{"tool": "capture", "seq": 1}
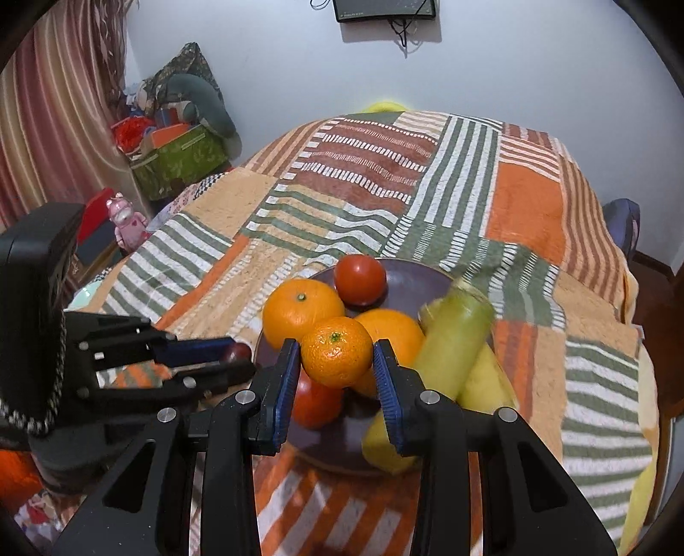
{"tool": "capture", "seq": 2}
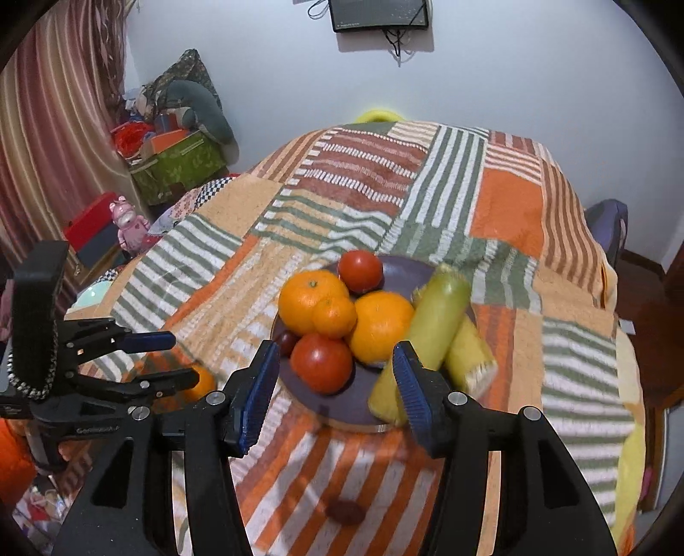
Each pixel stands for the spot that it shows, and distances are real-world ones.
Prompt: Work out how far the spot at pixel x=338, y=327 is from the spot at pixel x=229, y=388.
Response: 11.9 centimeters

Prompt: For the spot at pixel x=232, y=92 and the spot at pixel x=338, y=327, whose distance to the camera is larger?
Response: the spot at pixel x=232, y=92

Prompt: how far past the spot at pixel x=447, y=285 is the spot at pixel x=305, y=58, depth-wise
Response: 72.9 centimeters

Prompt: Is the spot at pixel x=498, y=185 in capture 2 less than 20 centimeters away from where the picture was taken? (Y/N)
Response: N

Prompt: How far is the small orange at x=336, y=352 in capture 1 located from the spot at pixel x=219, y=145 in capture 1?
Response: 162.7 centimeters

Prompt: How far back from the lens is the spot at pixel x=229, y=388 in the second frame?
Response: 8.4 centimeters

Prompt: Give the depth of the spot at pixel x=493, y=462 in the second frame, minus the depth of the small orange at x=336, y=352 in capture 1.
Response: 2.6 centimeters

